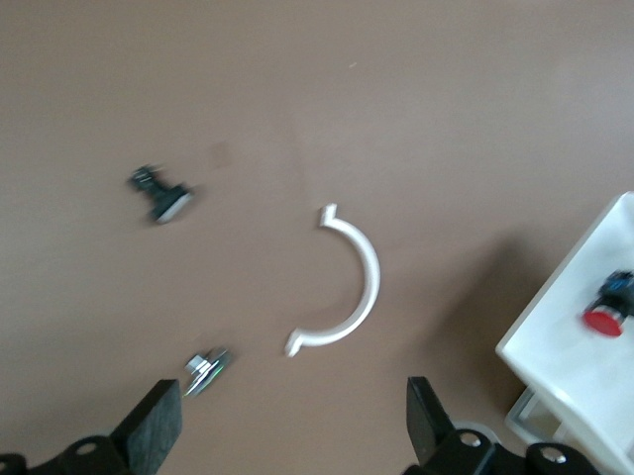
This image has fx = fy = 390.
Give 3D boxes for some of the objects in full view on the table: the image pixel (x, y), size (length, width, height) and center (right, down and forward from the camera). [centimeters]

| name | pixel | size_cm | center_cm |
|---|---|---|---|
| black plastic part | [163, 197] | [6.0, 4.9, 2.9] | [-18.4, -5.5, 44.0] |
| white curved handle | [299, 337] | [19.6, 10.1, 1.8] | [3.0, 6.5, 50.4] |

